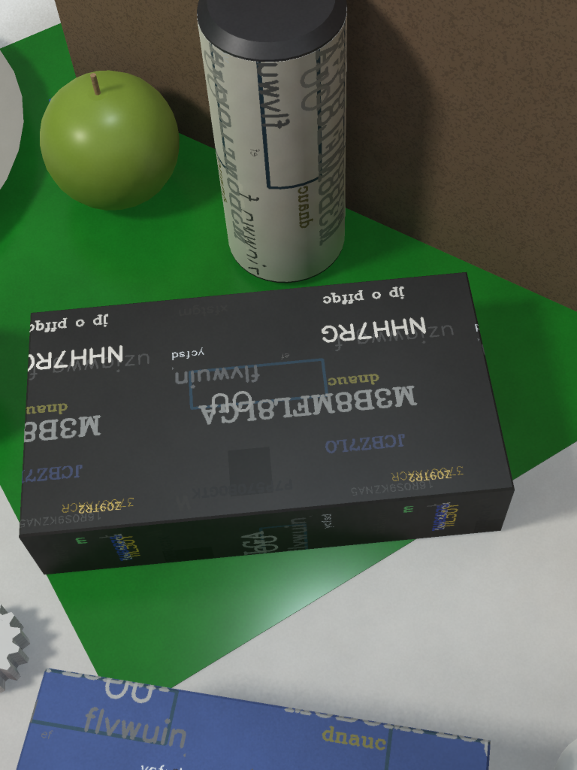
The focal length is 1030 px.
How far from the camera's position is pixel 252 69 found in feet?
1.166

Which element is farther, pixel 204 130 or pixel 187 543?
pixel 204 130

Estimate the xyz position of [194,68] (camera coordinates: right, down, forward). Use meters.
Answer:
(-0.042, -0.143, 0.467)

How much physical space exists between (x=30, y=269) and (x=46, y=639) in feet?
0.573

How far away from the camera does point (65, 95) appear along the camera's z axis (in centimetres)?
45.3

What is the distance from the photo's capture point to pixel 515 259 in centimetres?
44.6

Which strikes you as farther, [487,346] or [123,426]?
[487,346]

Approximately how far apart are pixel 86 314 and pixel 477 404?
0.157m

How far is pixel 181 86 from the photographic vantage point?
48.4cm

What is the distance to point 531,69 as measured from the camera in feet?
1.189

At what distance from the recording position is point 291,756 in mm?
298

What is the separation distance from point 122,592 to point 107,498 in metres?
0.044

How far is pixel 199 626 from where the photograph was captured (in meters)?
0.384

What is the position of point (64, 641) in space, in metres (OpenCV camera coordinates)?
(-0.083, 0.095, 0.383)

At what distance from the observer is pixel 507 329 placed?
17.56 inches

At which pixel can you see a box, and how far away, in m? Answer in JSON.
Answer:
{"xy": [259, 425], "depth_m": 0.383}

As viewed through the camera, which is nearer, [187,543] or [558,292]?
[187,543]

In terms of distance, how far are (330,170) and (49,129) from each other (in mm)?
131
